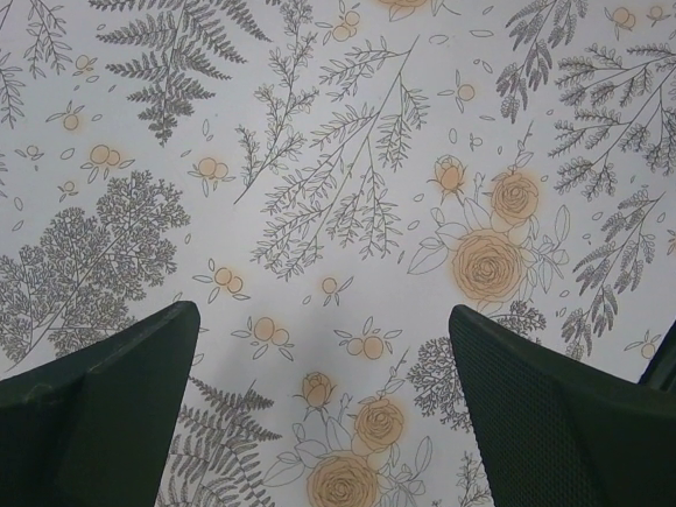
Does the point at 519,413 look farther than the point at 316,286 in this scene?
No

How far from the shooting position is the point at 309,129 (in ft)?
0.83

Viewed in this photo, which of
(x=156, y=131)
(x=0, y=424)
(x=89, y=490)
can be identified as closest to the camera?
(x=0, y=424)

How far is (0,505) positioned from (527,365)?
0.304 ft

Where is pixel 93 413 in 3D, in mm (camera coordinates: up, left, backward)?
(-30, 46, -84)

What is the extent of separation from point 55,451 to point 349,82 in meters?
0.23

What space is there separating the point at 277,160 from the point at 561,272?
170mm

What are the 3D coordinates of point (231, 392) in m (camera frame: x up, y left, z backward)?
(-0.076, 0.059, -0.249)

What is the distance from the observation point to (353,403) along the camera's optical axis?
25.2 centimetres

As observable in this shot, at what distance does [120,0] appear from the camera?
24.9 cm

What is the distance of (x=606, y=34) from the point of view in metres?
0.26

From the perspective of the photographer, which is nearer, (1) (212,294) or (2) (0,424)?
(2) (0,424)

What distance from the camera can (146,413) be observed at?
10.8 centimetres

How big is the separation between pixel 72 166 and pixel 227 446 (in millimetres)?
177

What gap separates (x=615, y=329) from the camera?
26.0cm

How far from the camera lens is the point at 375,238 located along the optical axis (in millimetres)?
254

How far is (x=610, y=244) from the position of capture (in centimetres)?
26.0

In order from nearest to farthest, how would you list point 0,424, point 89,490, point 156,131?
point 0,424 < point 89,490 < point 156,131

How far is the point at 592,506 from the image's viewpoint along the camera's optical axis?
7.1cm

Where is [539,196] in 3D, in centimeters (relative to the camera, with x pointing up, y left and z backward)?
(3.2, -11.3, -25.9)

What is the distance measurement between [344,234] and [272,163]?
5.6 centimetres

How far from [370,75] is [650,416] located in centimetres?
23.0

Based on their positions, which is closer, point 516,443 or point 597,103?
point 516,443
